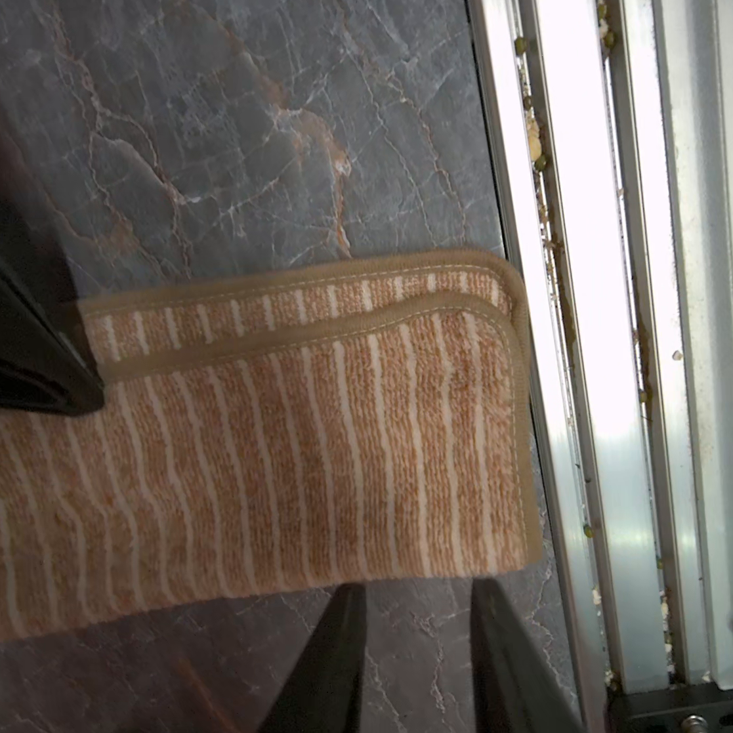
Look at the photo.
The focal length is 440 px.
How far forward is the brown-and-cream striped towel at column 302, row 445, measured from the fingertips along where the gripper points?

8.8 centimetres in the pointing direction.

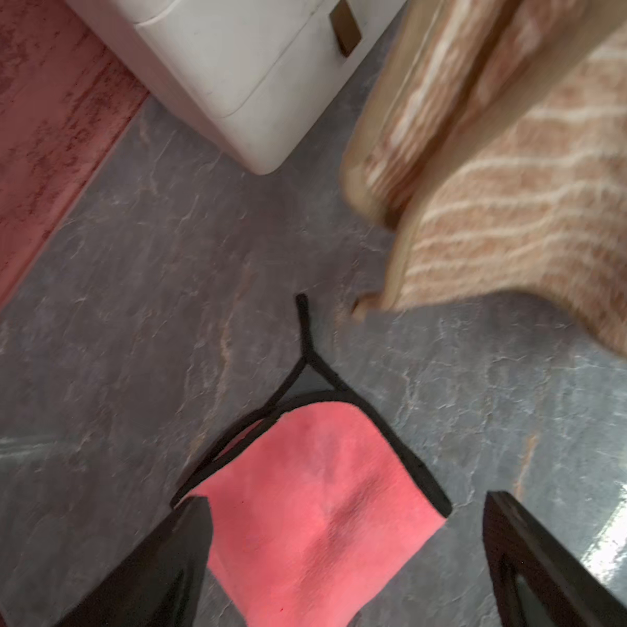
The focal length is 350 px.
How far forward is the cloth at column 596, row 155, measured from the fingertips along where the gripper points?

9.4 centimetres in the pointing direction.

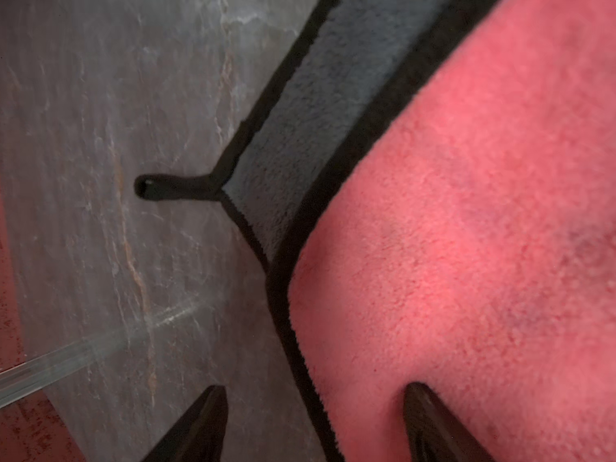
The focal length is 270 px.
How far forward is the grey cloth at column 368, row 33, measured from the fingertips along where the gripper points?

3.8 centimetres in the pointing direction.

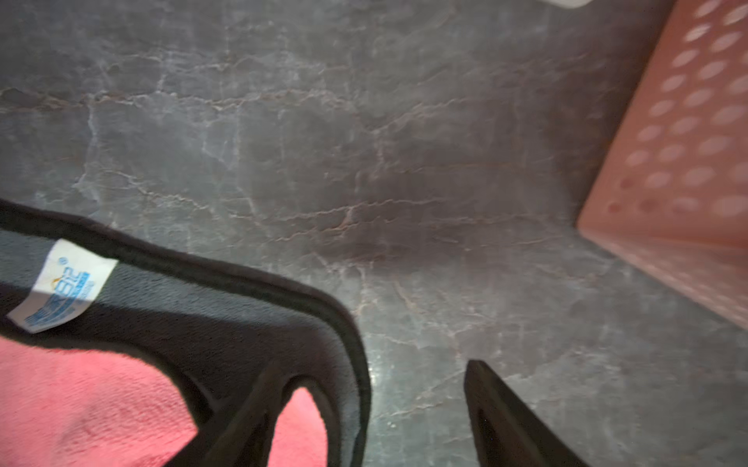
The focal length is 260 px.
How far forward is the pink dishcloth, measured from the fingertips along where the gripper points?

2.0 centimetres in the pointing direction.

